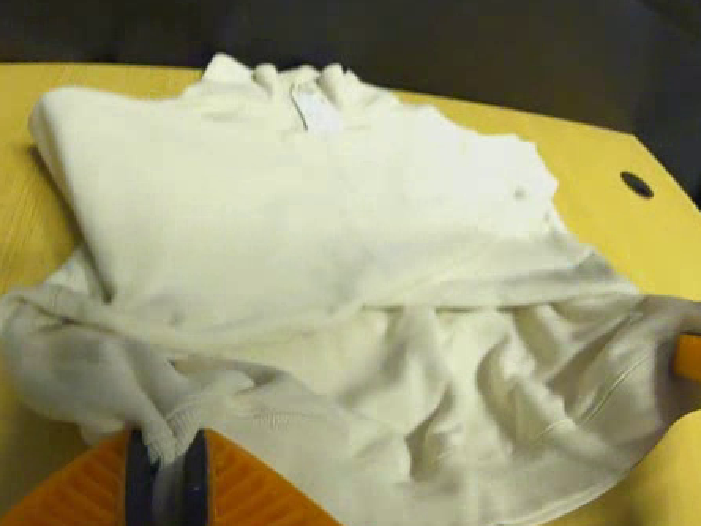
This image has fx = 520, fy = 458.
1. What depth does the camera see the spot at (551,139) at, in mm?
596 mm, roughly.
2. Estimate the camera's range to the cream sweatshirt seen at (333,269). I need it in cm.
It's about 31.0 cm away.
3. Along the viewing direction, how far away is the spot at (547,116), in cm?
It's roughly 64.0 cm from the lens.
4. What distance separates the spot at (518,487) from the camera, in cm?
23.4 cm.
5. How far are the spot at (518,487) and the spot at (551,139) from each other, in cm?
It comes to 49.5 cm.
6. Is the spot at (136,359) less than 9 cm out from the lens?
no
